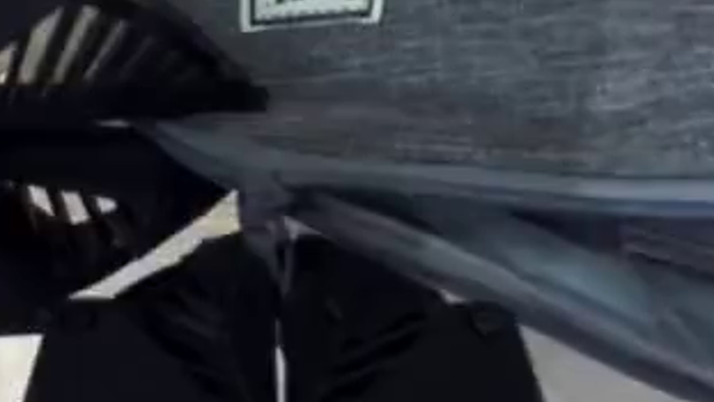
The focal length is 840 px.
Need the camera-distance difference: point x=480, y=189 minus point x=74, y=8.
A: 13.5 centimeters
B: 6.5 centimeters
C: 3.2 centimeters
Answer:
C
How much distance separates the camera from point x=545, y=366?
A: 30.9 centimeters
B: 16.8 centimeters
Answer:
A
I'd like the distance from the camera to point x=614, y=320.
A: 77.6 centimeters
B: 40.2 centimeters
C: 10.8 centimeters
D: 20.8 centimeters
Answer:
D
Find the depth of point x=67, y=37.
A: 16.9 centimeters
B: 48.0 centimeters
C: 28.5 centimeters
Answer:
A
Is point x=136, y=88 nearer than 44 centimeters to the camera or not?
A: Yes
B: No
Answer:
A
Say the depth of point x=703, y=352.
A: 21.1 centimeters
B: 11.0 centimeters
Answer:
A
